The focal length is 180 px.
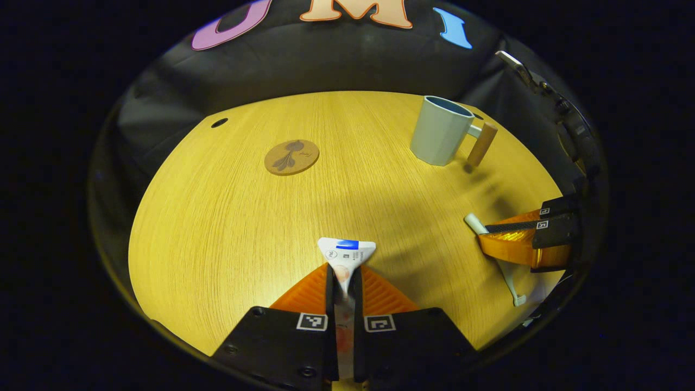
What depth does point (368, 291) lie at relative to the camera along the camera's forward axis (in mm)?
99

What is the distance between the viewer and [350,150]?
24.1cm

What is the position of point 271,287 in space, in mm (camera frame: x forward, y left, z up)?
(126, 69, -90)

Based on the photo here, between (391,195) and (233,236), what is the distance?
0.604 feet

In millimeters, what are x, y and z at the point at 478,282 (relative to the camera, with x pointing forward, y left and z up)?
(126, -139, -101)

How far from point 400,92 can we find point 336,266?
63.3 centimetres

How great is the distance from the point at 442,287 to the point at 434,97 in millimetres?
268

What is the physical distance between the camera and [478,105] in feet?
1.507

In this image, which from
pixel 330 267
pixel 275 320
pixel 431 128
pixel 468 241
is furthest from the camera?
pixel 431 128

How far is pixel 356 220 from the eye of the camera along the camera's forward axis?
0.566 feet

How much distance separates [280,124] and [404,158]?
9.63 inches

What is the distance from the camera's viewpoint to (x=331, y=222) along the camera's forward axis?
170 mm

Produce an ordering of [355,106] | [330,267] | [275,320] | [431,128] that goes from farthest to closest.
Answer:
[355,106] > [431,128] > [330,267] > [275,320]

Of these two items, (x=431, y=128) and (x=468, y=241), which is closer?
(x=468, y=241)

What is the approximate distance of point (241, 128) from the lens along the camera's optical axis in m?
0.303

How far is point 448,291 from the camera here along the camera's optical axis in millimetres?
124

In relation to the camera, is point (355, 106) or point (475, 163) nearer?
point (475, 163)

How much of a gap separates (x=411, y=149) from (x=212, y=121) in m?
0.546

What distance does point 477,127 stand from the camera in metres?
0.161

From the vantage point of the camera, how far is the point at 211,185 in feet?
0.649

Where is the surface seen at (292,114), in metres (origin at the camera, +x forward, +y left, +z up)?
(0.329, 0.123, 0.212)

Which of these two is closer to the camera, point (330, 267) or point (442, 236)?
point (330, 267)

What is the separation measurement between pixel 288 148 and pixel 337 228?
16.1cm
